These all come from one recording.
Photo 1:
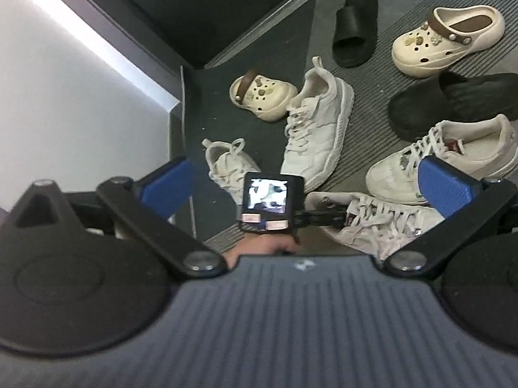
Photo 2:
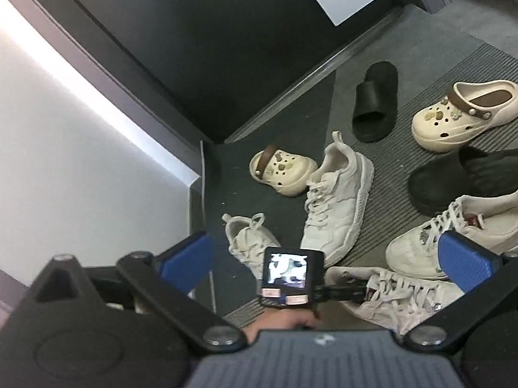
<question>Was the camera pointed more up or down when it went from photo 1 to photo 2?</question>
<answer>Up</answer>
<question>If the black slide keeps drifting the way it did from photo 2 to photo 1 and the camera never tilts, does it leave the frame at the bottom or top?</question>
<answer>Top</answer>
